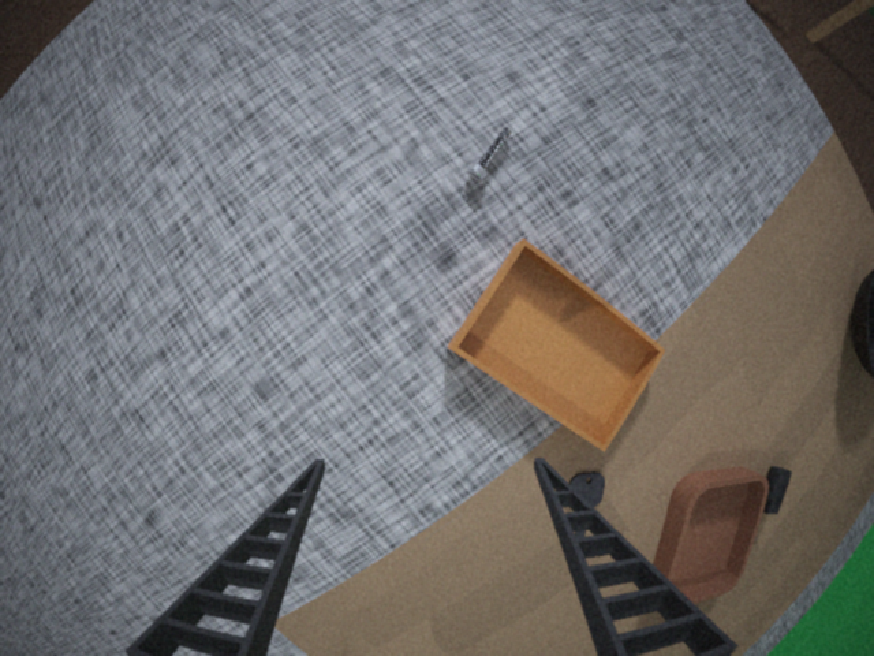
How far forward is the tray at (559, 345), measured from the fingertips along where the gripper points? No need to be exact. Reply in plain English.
It's 79 mm.
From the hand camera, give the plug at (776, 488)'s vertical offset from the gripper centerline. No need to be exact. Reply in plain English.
84 mm down.
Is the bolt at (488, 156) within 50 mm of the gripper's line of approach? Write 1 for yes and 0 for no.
0
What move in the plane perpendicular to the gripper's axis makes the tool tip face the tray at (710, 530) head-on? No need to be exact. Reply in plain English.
Slide 189 mm right and 111 mm down.
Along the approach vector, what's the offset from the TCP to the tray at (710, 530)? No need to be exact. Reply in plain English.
53 mm along the approach axis.
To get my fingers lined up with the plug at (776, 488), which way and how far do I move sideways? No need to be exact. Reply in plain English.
Around 241 mm right.
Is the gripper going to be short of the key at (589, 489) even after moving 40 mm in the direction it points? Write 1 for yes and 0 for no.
1
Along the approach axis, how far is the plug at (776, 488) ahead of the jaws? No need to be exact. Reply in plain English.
Approx. 50 mm.
